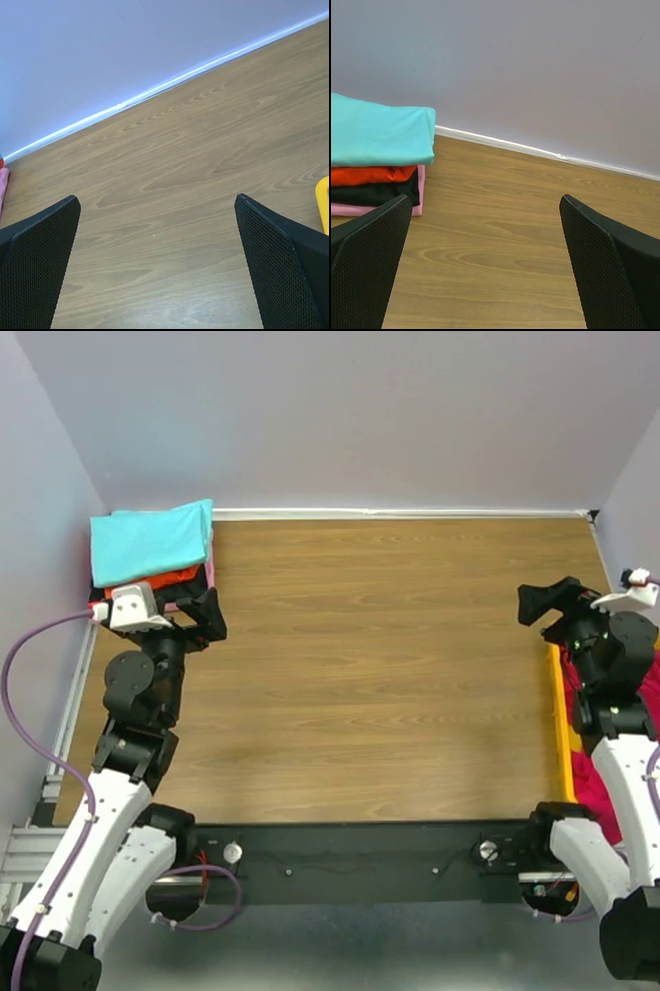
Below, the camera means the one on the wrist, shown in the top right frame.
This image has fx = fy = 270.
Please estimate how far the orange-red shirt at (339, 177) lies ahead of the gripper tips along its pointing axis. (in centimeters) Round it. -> 16 cm
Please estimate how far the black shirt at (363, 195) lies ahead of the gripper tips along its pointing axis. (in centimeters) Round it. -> 15 cm
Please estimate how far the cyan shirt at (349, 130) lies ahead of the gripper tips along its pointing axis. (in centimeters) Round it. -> 24 cm
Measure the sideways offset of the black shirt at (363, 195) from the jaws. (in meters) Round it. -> left by 0.20 m
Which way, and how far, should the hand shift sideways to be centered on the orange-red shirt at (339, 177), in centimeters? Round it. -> left by 23 cm
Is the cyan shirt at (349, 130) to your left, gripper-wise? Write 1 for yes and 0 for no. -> 1
